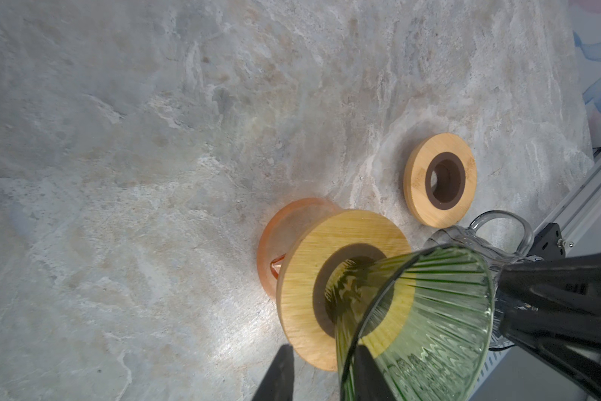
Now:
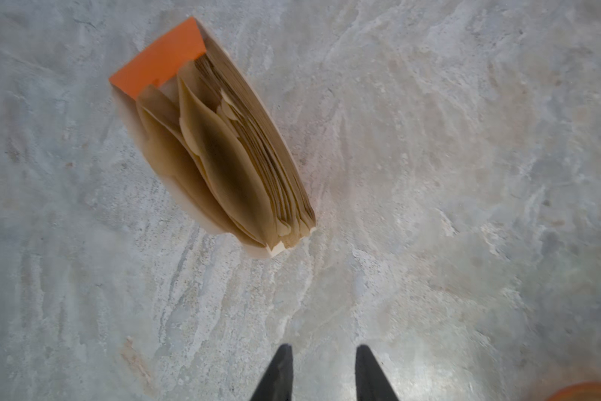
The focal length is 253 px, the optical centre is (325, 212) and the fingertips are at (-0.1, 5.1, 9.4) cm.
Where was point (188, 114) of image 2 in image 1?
out of view
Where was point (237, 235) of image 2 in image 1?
out of view
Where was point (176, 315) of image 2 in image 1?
out of view
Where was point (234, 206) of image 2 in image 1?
out of view
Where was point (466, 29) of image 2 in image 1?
out of view
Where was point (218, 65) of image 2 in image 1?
out of view
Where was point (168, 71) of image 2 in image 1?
out of view
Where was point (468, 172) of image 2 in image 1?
[104, 40]
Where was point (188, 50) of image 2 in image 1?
out of view
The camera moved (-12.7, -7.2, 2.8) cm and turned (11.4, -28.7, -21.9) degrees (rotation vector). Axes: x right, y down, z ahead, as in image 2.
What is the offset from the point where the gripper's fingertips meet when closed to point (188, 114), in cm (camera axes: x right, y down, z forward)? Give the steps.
Same point in image 1: out of view, so can't triangulate
Depth ≈ 13.0 cm
Right of the camera ≈ -7.1 cm
Down from the camera ≈ -4.7 cm
Offset = (right, down, depth) - fingertips = (-7.1, -4.7, 13.0) - (-0.1, 5.1, 9.4) = (-7.0, -9.8, 3.6) cm
If I closed now, would that point be between the fingertips? no
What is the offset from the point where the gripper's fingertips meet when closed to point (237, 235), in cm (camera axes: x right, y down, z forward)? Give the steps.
Same point in image 1: out of view, so can't triangulate
Depth ≈ 18.4 cm
Right of the camera ≈ -6.4 cm
Down from the camera ≈ 1.5 cm
Offset = (right, down, depth) - fingertips = (-6.4, 1.5, 18.4) - (-0.1, 5.1, 9.4) = (-6.3, -3.6, 9.0) cm
If I closed now, would that point be between the fingertips? no
